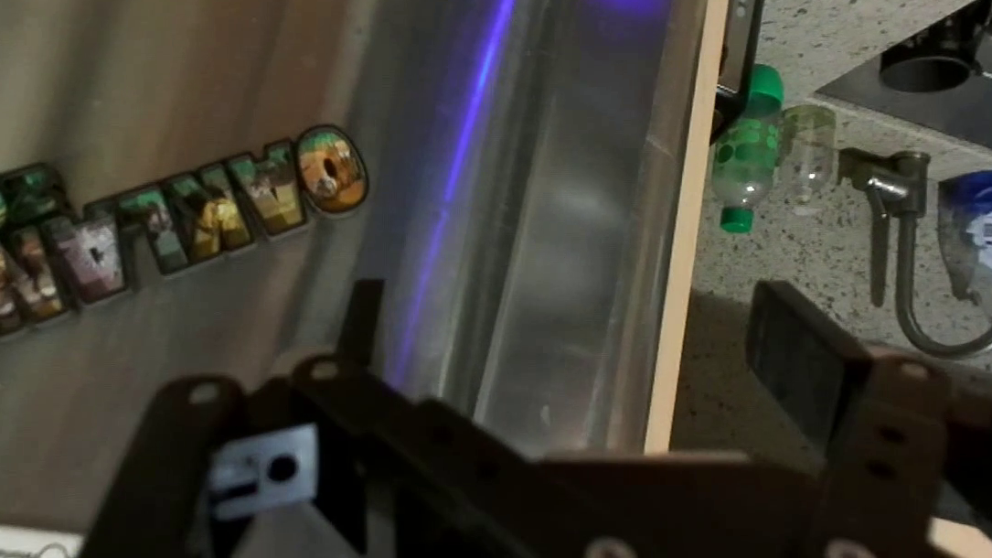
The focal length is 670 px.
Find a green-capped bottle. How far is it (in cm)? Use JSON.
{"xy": [748, 144], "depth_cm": 101.9}
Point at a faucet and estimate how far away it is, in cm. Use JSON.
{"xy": [890, 177], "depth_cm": 120.2}
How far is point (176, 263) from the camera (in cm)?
22.5
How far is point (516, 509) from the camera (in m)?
0.076
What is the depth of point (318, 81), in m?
0.255
